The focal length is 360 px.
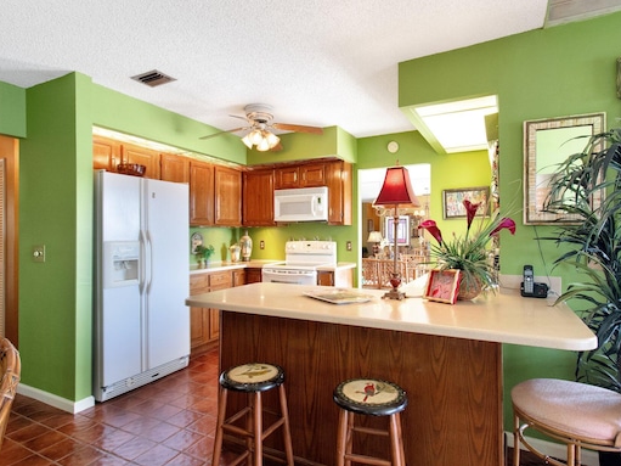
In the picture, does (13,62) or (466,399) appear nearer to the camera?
(466,399)

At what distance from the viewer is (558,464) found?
1366 millimetres

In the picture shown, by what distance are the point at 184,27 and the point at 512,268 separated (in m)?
2.47

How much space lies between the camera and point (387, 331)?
178cm

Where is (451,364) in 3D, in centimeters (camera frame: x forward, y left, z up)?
(165, -65, -60)

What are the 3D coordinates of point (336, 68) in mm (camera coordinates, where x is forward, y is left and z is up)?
(2720, -190, 1207)

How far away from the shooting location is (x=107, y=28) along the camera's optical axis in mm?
2217

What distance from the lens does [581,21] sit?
213 cm

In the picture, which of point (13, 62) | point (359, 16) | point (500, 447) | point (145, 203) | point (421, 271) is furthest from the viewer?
point (421, 271)

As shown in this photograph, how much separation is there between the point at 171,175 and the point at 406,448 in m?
3.42

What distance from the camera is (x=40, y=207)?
2.98 metres

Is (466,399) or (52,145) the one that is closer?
(466,399)

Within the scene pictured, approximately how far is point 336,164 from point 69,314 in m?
3.11

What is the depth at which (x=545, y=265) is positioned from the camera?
7.16 feet

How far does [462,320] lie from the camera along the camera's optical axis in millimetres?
1466

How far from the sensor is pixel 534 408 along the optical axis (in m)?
1.42

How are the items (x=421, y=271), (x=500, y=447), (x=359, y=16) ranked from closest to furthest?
(x=500, y=447) → (x=359, y=16) → (x=421, y=271)

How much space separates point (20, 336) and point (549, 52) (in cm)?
447

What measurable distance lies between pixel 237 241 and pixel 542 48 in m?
4.16

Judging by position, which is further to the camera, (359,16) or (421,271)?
(421,271)

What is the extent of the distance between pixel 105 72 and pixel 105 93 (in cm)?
29

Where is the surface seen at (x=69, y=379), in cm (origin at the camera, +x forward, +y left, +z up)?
(275, 183, -111)

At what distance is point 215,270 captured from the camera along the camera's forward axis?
14.0 feet
